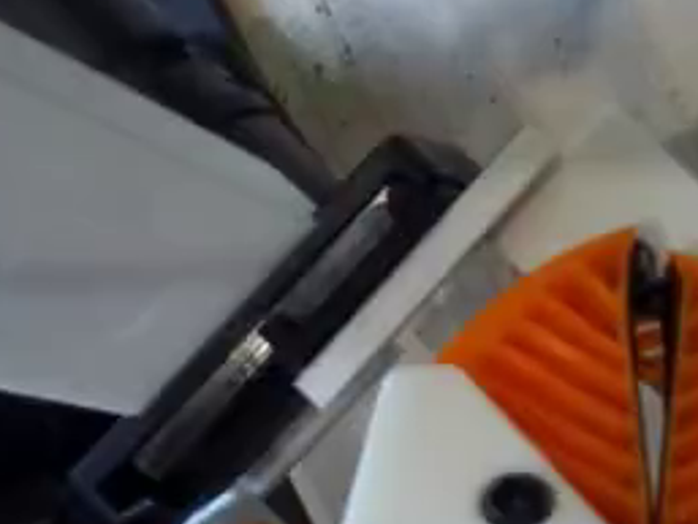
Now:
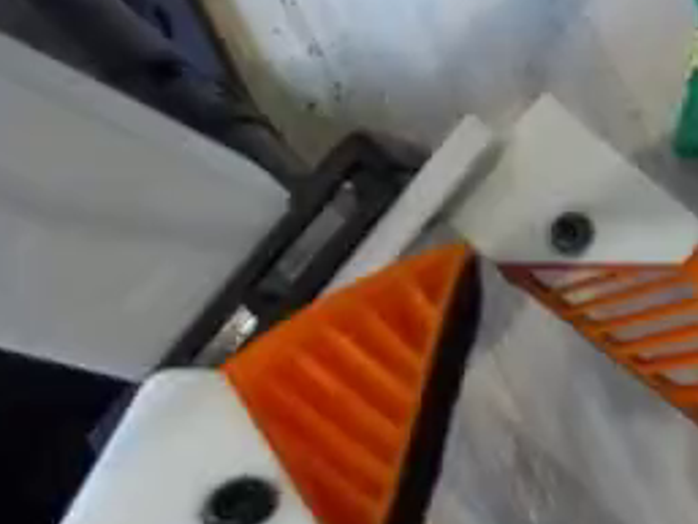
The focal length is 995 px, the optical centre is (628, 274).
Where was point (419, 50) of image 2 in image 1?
[439, 12]
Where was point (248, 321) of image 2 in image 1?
[261, 348]
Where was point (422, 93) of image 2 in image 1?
[441, 60]
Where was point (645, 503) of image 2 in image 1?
hidden
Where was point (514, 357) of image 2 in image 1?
hidden
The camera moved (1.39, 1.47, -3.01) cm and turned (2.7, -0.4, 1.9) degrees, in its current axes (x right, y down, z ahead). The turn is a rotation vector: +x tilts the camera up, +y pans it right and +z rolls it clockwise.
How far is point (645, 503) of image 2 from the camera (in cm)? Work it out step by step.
Same point in image 1: hidden, so can't triangulate
Depth ≈ 42.0 cm
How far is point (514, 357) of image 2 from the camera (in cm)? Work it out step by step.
Same point in image 1: hidden, so can't triangulate
Depth ≈ 42.6 cm
